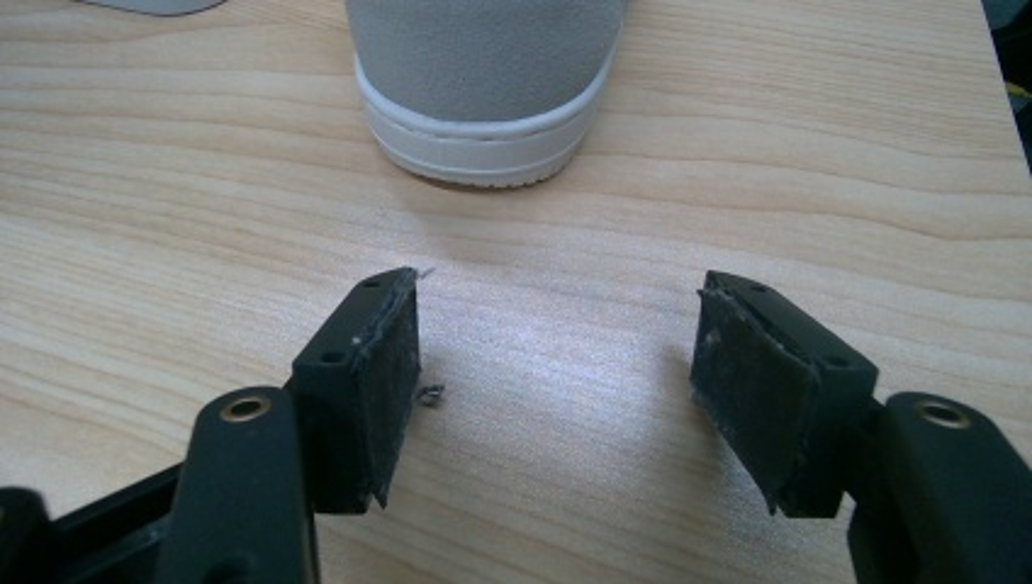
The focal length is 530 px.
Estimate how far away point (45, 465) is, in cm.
9.8
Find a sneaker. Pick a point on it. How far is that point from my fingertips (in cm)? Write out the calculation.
Where the fingertips would meet: at (556, 332), depth ≈ 11.2 cm
Sneaker: at (483, 71), depth ≈ 10.0 cm
Forward = object depth - fingertip depth = 10.0 - 11.2 = -1.2 cm
Right of the fingertips ≈ -1.5 cm
Down from the fingertips ≈ -5.0 cm
Straight-line distance = √(forward² + right² + down²) = √((-1.2)² + (-1.5)² + (-5.0)²) = 5.4 cm
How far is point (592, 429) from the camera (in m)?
0.10
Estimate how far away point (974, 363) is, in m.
0.11
